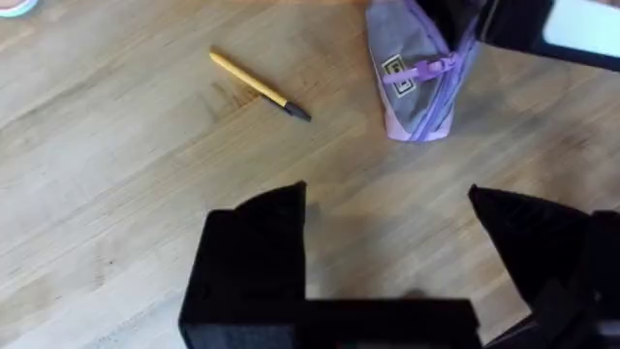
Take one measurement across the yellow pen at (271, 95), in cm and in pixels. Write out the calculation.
Real size ~ 14.6 cm
Edges: (209, 54), (309, 120)
Size in pixels = sqrt((309 - 209)**2 + (120 - 54)**2) = 120 px
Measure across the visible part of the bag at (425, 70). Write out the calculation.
Real size ~ 9.4 cm
Edges: (375, 70), (468, 70)
Size in pixels = 468 - 375 = 93 px
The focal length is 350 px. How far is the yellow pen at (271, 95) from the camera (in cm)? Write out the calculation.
Depth = focal length * real size / size in pixels = 350 * 14.6 / 120 = 42.6 cm
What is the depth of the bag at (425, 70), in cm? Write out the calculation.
Depth = focal length * real size / size in pixels = 350 * 9.4 / 93 = 35.4 cm
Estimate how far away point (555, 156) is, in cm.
39.4
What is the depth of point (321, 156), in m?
0.404
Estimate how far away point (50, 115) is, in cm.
42.5
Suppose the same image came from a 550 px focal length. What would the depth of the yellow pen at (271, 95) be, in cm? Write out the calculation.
Depth = focal length * real size / size in pixels = 550 * 14.6 / 120 = 66.9 cm
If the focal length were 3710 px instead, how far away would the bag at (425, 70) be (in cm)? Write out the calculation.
Depth = focal length * real size / size in pixels = 3710 * 9.4 / 93 = 375.0 cm
